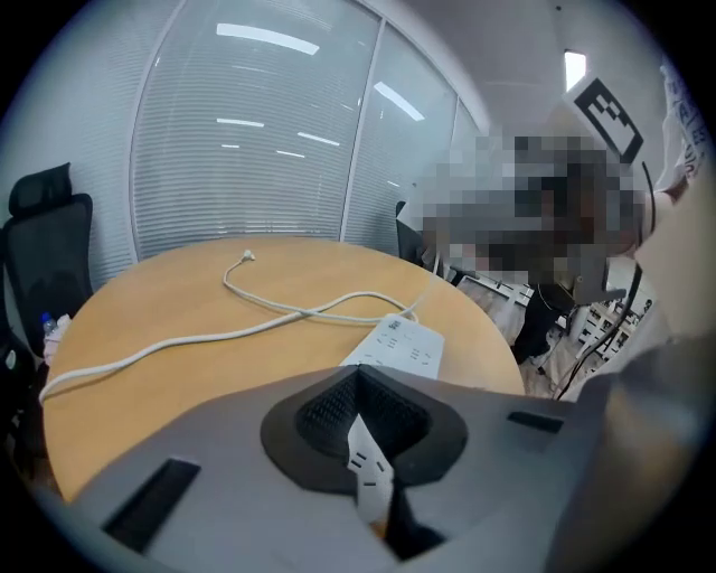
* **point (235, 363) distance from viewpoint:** 0.146 m
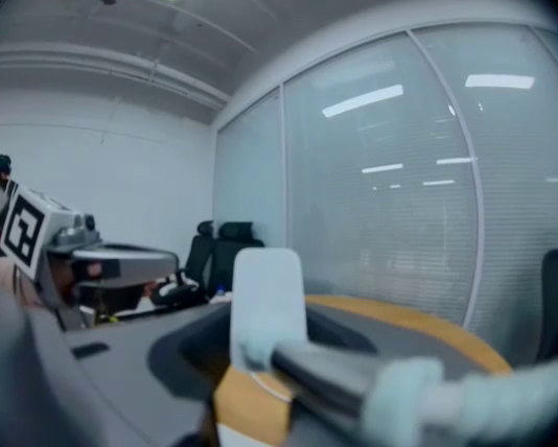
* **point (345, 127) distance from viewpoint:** 0.821 m
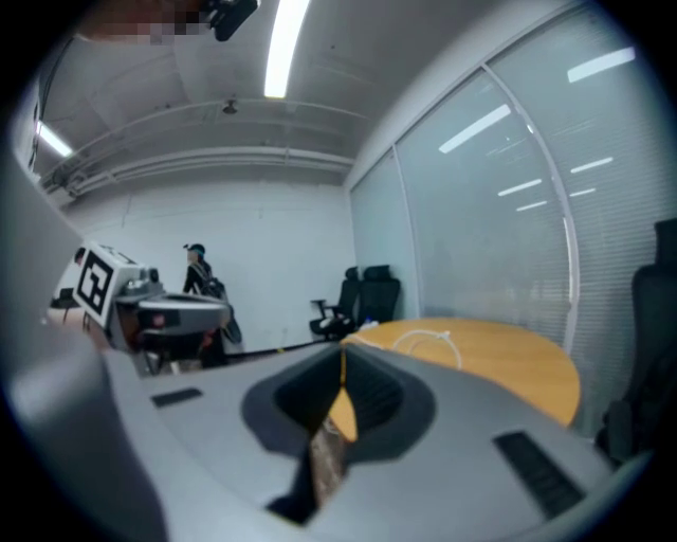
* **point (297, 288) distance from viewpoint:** 2.197 m
